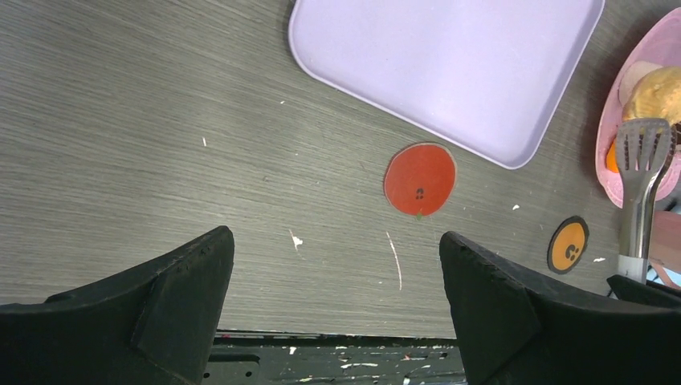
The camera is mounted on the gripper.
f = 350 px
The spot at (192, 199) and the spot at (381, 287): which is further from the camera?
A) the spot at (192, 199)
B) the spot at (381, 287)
B

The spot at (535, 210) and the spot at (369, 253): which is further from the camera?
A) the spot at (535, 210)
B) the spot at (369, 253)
A

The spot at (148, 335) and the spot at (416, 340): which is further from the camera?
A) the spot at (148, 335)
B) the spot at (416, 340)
B

